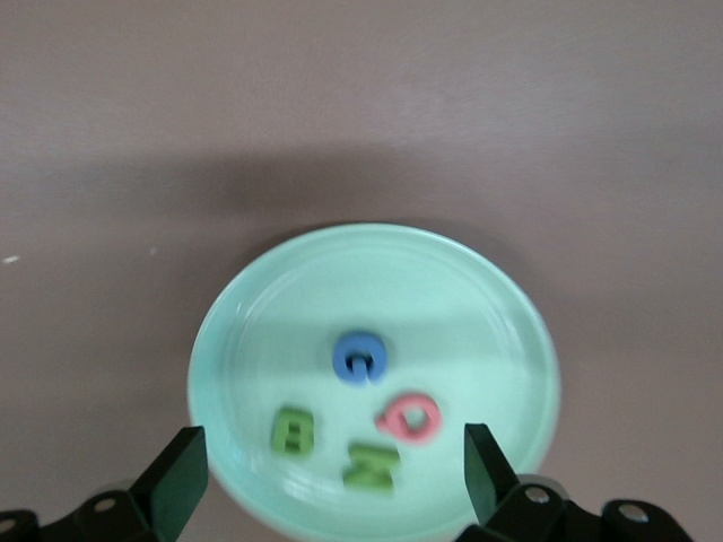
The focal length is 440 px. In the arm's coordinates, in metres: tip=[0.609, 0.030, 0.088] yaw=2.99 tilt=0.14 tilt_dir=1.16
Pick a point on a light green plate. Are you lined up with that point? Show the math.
Light green plate: pixel (475, 306)
Going straight down, the gripper lands at: (348, 340)
Error right in the image ≈ 0.070 m
Error up in the image ≈ 0.019 m
Image right, in the arm's axes = (cos(yaw), sin(yaw)) = (cos(2.99), sin(2.99)) = (-0.989, 0.151)
Image up, in the arm's axes = (-sin(yaw), cos(yaw)) = (-0.151, -0.989)
Move = error right × image right + error up × image up = 0.070 × (-0.989, 0.151) + 0.019 × (-0.151, -0.989) = (-0.072, -0.008) m
Target = tip + move = (0.609, 0.030) + (-0.072, -0.008) = (0.537, 0.022) m
Distance to move = √((-0.072)² + (-0.008)²) = 0.072 m
Lined up (within 0.02 m)? 0.072 ≥ 0.02, so no
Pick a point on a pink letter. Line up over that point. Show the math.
Pink letter: pixel (409, 418)
Going straight down, the gripper lands at: (348, 340)
Error right in the image ≈ 0.034 m
Error up in the image ≈ -0.053 m
Image right, in the arm's axes = (cos(yaw), sin(yaw)) = (cos(2.99), sin(2.99)) = (-0.989, 0.151)
Image up, in the arm's axes = (-sin(yaw), cos(yaw)) = (-0.151, -0.989)
Move = error right × image right + error up × image up = 0.034 × (-0.989, 0.151) + (-0.053) × (-0.151, -0.989) = (-0.026, 0.058) m
Target = tip + move = (0.609, 0.030) + (-0.026, 0.058) = (0.583, 0.088) m
Distance to move = √((-0.026)² + 0.058²) = 0.064 m
Already lined up (within 0.02 m)? 0.064 ≥ 0.02, so no
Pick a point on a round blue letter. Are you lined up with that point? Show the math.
Round blue letter: pixel (360, 358)
Going straight down, the gripper lands at: (348, 340)
Error right in the image ≈ 0.007 m
Error up in the image ≈ -0.011 m
Image right, in the arm's axes = (cos(yaw), sin(yaw)) = (cos(2.99), sin(2.99)) = (-0.989, 0.151)
Image up, in the arm's axes = (-sin(yaw), cos(yaw)) = (-0.151, -0.989)
Move = error right × image right + error up × image up = 0.007 × (-0.989, 0.151) + (-0.011) × (-0.151, -0.989) = (-0.005, 0.012) m
Target = tip + move = (0.609, 0.030) + (-0.005, 0.012) = (0.604, 0.042) m
Distance to move = √((-0.005)² + 0.012²) = 0.013 m
Lined up (within 0.02 m)? 0.013 < 0.02, so yes
